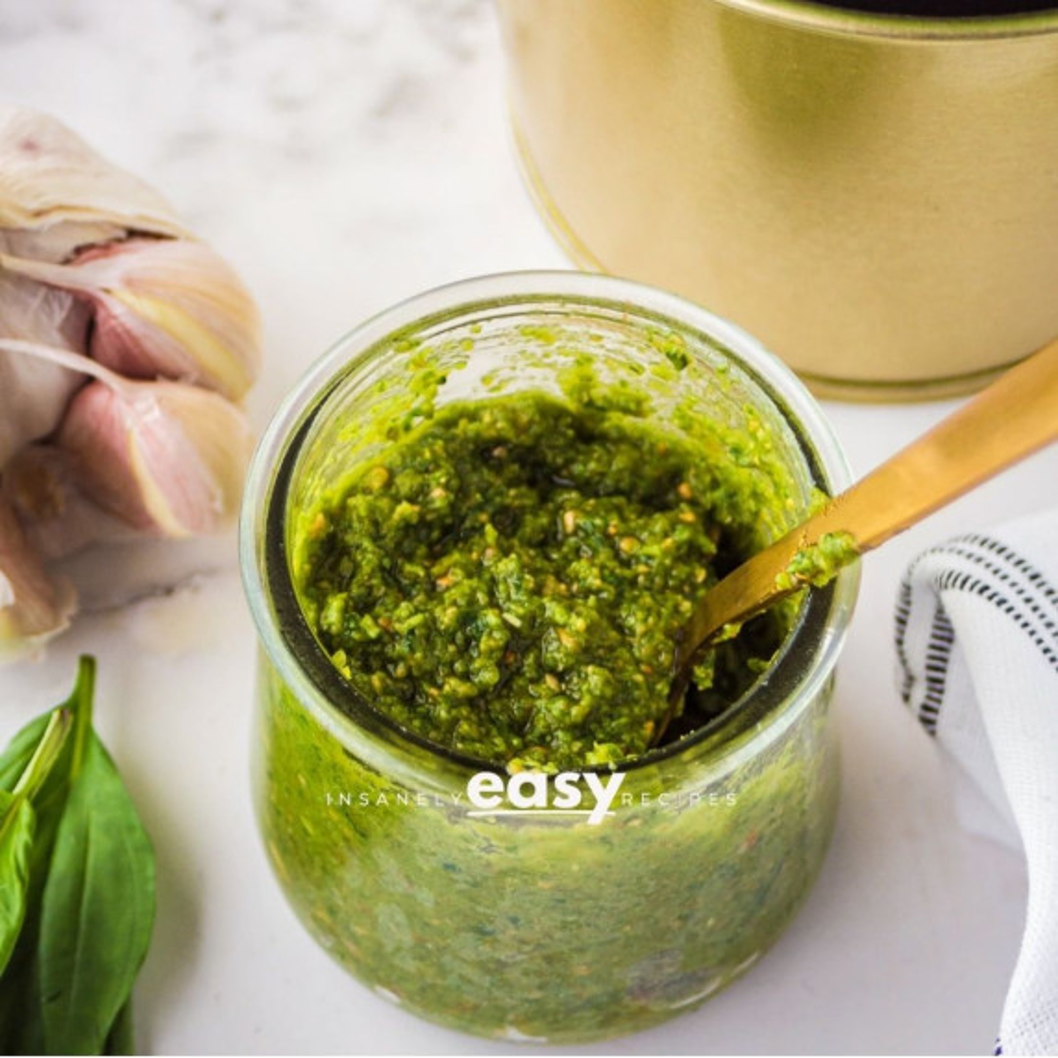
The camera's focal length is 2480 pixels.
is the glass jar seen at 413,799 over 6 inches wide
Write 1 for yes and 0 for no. 0
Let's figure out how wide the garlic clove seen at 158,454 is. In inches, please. 0.8 inches
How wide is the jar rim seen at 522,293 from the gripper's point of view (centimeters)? 6.8 centimeters
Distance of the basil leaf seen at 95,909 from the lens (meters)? 0.313 meters
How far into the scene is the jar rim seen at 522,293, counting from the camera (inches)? 11.6 inches
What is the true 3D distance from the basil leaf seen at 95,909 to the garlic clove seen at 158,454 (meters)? 0.061 meters
